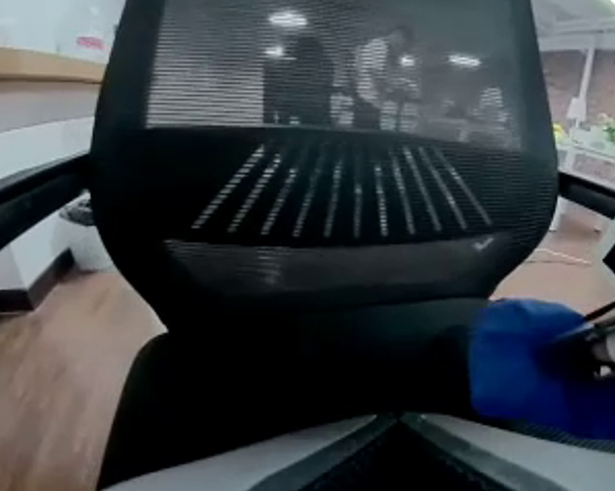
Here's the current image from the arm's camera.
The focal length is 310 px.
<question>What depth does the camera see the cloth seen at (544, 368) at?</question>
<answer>16.8 cm</answer>
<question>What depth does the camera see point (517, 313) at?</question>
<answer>20.6 cm</answer>
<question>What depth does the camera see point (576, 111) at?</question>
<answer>193.6 cm</answer>
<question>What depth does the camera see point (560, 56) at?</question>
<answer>344.4 cm</answer>
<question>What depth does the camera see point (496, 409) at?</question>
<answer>18.3 cm</answer>
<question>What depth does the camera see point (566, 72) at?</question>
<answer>339.7 cm</answer>
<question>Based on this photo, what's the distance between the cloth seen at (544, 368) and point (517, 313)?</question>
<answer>5.1 cm</answer>
